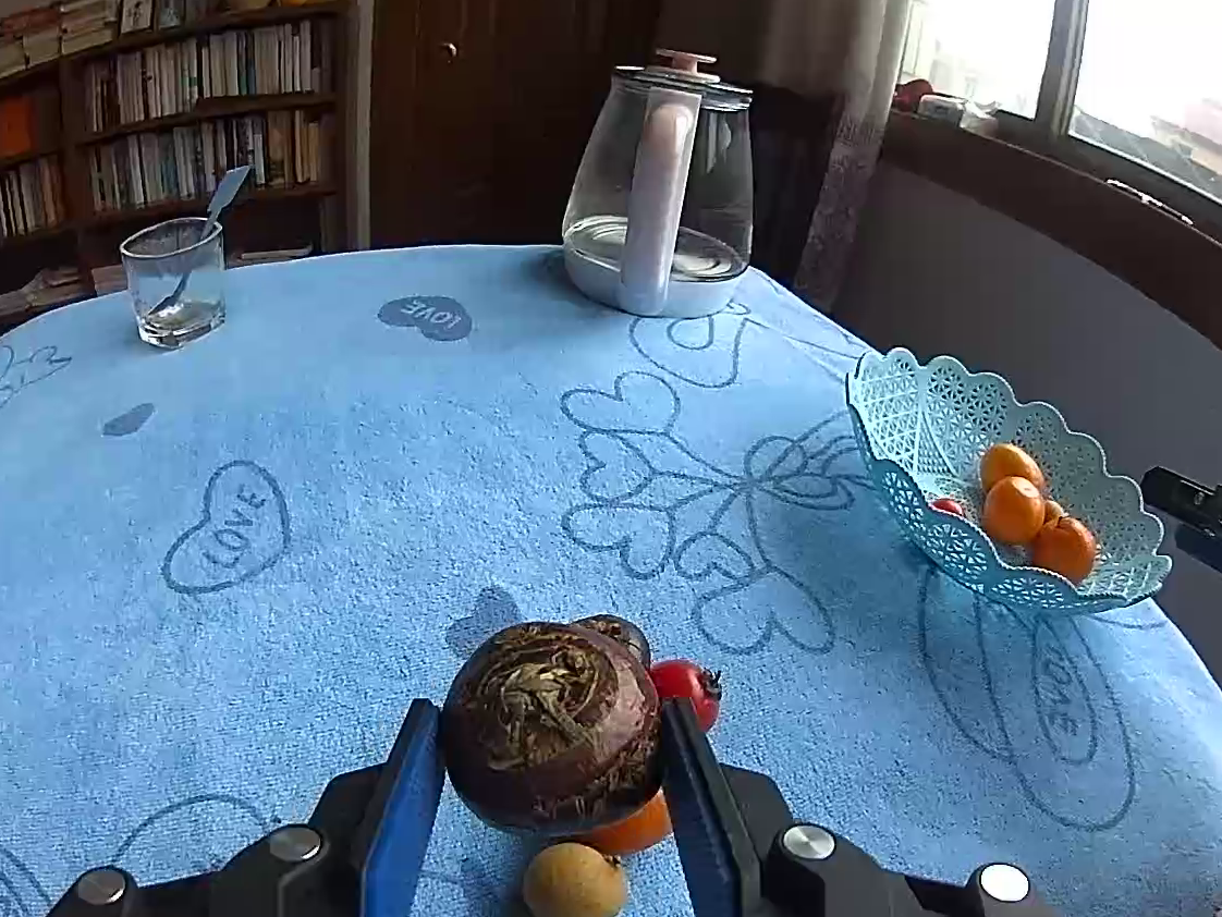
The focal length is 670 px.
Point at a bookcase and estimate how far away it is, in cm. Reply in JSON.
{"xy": [34, 172], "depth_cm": 130.9}
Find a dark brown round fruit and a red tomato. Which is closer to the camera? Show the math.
Dark brown round fruit: at (554, 708), depth ≈ 10.5 cm
Red tomato: at (675, 679), depth ≈ 21.2 cm
Comparison: 10.5 < 21.2
Closer: dark brown round fruit
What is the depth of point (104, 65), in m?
1.174
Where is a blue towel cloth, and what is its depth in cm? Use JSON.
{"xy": [119, 595], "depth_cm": 23.8}
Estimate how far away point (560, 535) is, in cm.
29.4
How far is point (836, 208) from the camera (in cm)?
106.8
